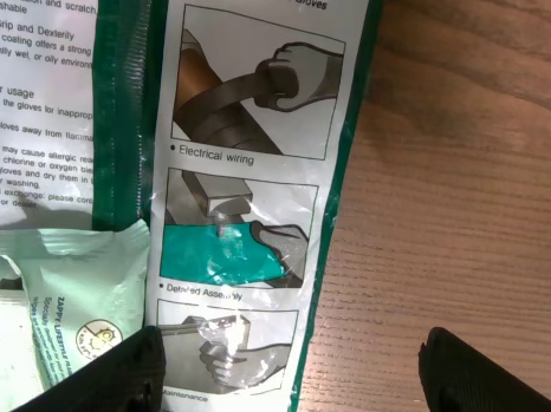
Is the arm lined up on the packet at x=78, y=266, give or take 4.3 centimetres?
Answer: No.
How far is the packet at x=78, y=266 from where the picture was taken? Roughly is fine. Spell it out.
Answer: Eleven centimetres.
